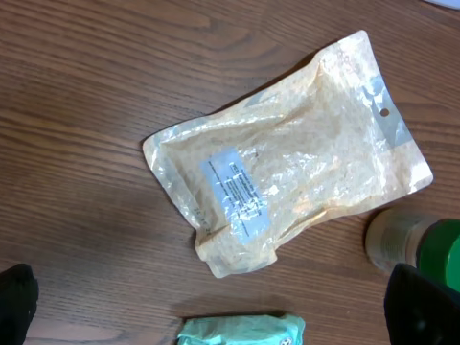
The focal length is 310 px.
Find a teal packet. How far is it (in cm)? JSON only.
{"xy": [260, 330], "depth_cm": 27.6}
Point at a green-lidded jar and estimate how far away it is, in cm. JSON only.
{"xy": [447, 245], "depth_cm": 24.6}
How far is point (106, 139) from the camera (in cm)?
25.9
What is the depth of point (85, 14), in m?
0.25
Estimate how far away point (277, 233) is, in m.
0.27
